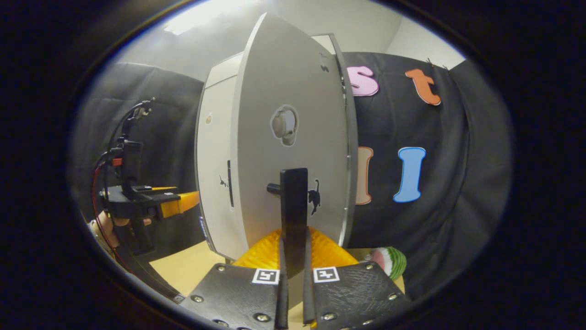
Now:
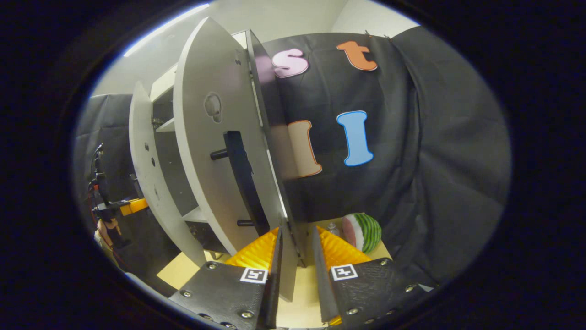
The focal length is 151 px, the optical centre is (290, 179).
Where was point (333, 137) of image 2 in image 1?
[390, 170]
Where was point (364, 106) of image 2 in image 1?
[425, 143]
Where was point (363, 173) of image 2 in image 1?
[406, 210]
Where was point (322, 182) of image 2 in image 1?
[368, 213]
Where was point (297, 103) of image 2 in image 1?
[363, 127]
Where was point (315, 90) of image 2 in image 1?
[382, 117]
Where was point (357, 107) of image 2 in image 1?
[419, 143]
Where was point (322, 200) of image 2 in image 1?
[360, 231]
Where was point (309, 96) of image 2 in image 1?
[376, 123]
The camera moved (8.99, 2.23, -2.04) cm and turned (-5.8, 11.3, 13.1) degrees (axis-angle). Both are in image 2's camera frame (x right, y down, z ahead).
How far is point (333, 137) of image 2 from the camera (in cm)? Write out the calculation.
In image 1: (390, 170)
Lens distortion: too large to triangulate
Depth by eye ≈ 56.6 cm
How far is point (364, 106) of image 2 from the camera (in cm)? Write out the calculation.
In image 1: (425, 143)
Lens distortion: too large to triangulate
Depth by eye ≈ 48.9 cm
